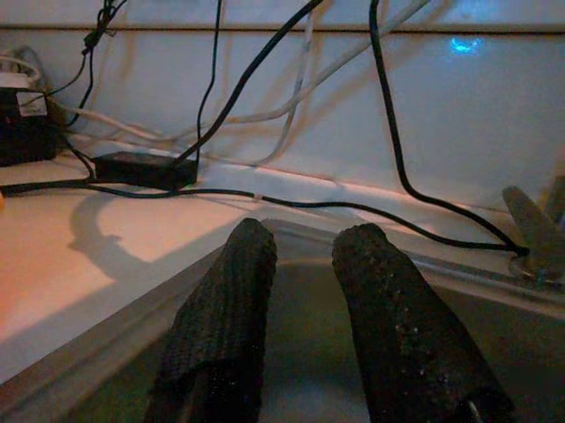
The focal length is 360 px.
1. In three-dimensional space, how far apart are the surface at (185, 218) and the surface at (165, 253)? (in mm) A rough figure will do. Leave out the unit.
75
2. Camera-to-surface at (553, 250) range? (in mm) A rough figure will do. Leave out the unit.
259
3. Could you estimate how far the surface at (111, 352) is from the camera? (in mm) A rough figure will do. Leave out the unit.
198
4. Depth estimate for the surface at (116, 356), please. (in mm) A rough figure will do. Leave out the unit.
198
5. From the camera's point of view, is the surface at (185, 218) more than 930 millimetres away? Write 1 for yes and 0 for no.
0
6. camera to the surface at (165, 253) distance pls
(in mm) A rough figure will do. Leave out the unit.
308
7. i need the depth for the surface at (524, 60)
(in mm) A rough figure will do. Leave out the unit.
290
